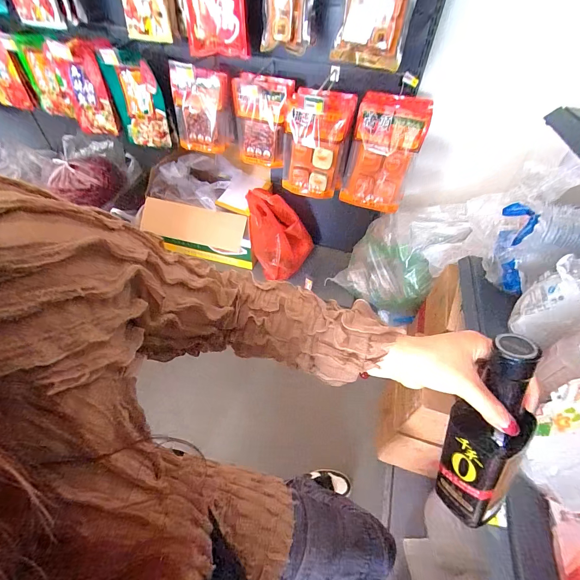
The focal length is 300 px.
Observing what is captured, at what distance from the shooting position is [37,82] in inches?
43.56

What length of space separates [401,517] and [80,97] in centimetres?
166.0

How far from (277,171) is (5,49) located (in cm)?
101.0

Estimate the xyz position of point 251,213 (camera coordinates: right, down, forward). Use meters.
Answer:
(-0.156, -0.304, 1.211)

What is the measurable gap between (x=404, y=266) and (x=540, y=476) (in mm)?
814

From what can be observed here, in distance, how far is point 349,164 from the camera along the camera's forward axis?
0.969 meters

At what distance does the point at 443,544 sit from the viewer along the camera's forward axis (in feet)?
2.420

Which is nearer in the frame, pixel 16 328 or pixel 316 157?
pixel 16 328

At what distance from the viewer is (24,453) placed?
139 mm

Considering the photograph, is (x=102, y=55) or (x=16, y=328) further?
(x=102, y=55)

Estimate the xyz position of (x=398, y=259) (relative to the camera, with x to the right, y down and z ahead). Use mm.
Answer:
(419, -116, 1166)

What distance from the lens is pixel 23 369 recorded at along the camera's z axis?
0.135m

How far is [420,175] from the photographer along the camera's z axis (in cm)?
131.0

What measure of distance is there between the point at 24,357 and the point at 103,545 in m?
0.106

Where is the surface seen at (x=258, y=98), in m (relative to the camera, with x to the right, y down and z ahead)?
(-0.098, -0.587, 0.928)

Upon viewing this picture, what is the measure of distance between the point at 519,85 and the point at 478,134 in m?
0.192

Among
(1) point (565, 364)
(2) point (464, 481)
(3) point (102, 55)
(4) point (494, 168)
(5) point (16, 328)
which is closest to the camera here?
(5) point (16, 328)

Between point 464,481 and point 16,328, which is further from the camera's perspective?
point 464,481

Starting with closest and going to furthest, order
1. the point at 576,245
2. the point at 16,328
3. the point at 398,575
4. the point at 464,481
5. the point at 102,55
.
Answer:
the point at 16,328, the point at 464,481, the point at 576,245, the point at 398,575, the point at 102,55

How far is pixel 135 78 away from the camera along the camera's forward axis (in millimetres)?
974

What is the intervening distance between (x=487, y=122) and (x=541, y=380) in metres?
1.101

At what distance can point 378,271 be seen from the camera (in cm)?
125.4

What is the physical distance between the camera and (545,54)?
1037mm
